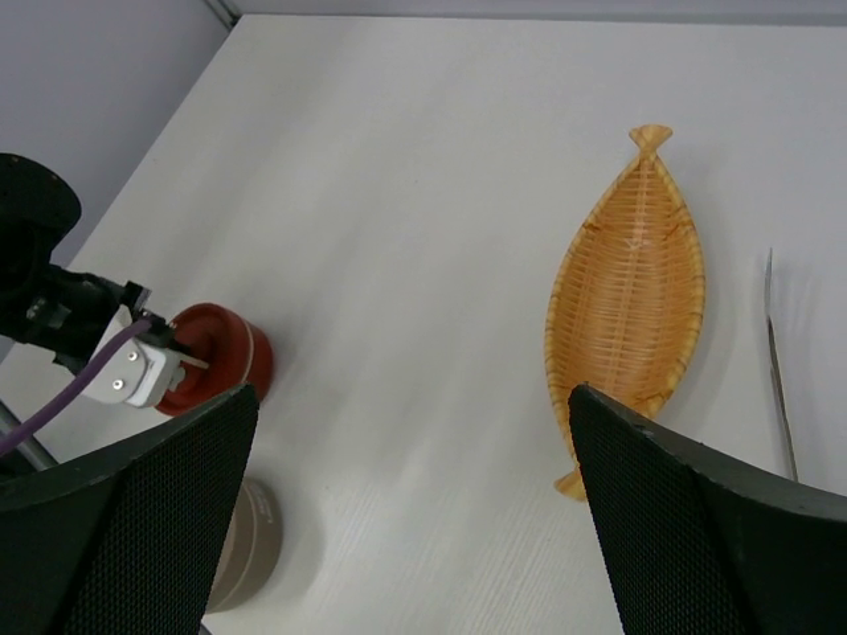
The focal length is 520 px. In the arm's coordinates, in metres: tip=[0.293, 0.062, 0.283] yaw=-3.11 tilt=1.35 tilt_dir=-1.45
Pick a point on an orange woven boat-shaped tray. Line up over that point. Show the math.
Orange woven boat-shaped tray: at (625, 314)
Spot straight below the gripper: (557, 504)
Offset right in the picture ≈ 0.070 m
Offset up in the picture ≈ 0.137 m
Picture right, in the arm's axes = (cos(yaw), sin(yaw)) = (cos(-3.11), sin(-3.11)) = (-1.000, -0.032)
Picture up, in the arm's axes = (-sin(yaw), cos(yaw)) = (0.032, -1.000)
Move = offset right × picture right + offset up × picture up = 0.070 × (-1.000, -0.032) + 0.137 × (0.032, -1.000) = (-0.066, -0.139) m
Target = tip + move = (0.293, 0.062) + (-0.066, -0.139) = (0.227, -0.077) m
Length of the move = √((-0.066)² + (-0.139)²) = 0.154 m
Lined up before moving (within 0.02 m)? 0.154 ≥ 0.02, so no
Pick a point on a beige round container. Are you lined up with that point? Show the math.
Beige round container: at (254, 536)
Spot straight below the gripper: (557, 504)
Offset right in the picture ≈ -0.240 m
Offset up in the picture ≈ -0.017 m
Picture right, in the arm's axes = (cos(yaw), sin(yaw)) = (cos(-3.11), sin(-3.11)) = (-1.000, -0.032)
Picture up, in the arm's axes = (-sin(yaw), cos(yaw)) = (0.032, -1.000)
Move = offset right × picture right + offset up × picture up = -0.240 × (-1.000, -0.032) + (-0.017) × (0.032, -1.000) = (0.239, 0.025) m
Target = tip + move = (0.293, 0.062) + (0.239, 0.025) = (0.532, 0.087) m
Length of the move = √(0.239² + 0.025²) = 0.240 m
Lined up (within 0.02 m)? 0.240 ≥ 0.02, so no
